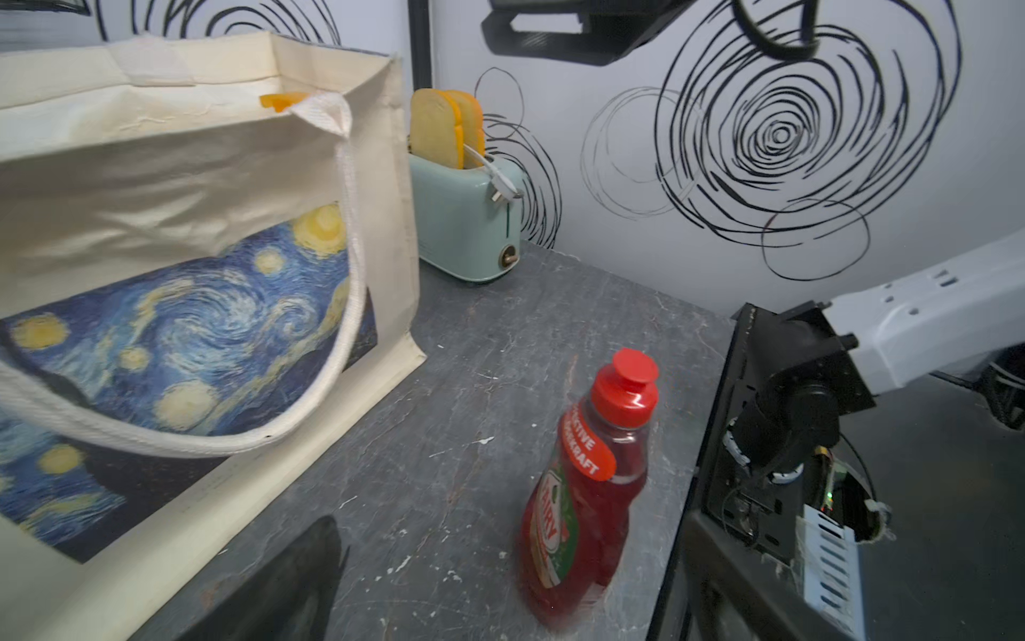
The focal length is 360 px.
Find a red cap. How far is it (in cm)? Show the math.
Pixel: (624, 392)
Edges: (610, 422), (643, 353)
Size in pixels = √((643 - 610)² + (422 - 353)²) = 76 px
Physical size ≈ 3.4 cm
Distance = focal length × physical size / size in pixels = 360 × 3.4 / 76 = 16.1 cm
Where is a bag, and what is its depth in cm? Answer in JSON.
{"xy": [208, 232], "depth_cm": 21.2}
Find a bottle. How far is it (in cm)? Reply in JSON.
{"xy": [574, 526], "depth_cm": 19.7}
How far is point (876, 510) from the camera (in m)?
0.33
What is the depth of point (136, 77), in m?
0.24
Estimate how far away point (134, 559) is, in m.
0.24
